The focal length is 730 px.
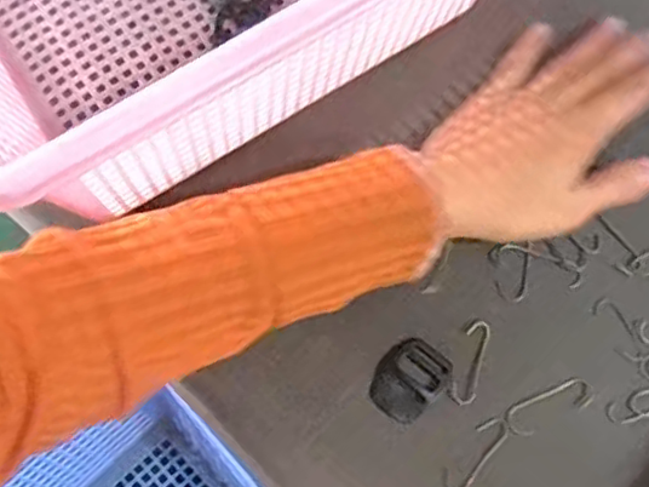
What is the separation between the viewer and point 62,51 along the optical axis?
42.9 cm

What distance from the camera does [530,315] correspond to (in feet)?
1.223

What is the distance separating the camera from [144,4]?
43.7 cm

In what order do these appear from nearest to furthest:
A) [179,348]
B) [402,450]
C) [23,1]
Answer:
1. [179,348]
2. [402,450]
3. [23,1]

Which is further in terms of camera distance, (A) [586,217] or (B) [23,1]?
(B) [23,1]

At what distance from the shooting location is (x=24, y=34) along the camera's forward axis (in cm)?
43.5

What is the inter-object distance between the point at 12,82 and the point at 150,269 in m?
0.187

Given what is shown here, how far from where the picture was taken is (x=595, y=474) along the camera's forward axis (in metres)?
0.349

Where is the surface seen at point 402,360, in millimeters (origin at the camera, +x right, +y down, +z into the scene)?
(39, 58, 366)

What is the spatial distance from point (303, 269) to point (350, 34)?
0.471 feet

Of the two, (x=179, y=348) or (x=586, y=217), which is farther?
(x=586, y=217)

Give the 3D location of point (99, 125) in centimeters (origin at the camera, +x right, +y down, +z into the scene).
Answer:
(-8.1, -4.3, 26.5)

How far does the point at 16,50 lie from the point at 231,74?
8.53 inches

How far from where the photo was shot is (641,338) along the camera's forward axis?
36.8 centimetres

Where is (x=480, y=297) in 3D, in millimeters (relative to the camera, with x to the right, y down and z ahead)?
(79, 28, 376)

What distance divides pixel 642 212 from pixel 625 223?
0.037 feet

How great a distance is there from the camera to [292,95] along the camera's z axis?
0.395 meters

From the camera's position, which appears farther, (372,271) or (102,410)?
(372,271)

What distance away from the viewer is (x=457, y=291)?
376mm

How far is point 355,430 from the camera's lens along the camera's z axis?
35.9 cm

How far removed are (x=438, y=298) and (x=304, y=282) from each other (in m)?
0.087

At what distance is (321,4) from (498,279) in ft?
0.565

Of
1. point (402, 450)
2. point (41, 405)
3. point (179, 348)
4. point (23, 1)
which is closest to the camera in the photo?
point (41, 405)
